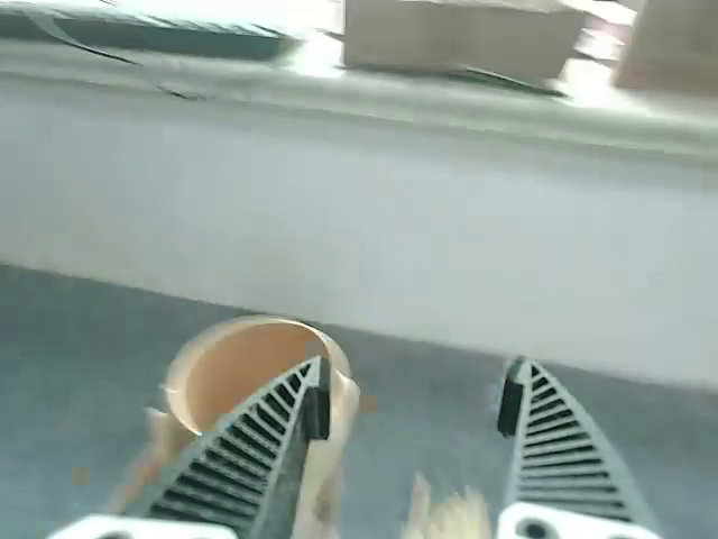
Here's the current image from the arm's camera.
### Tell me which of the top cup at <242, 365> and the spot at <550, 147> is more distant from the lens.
spot at <550, 147>

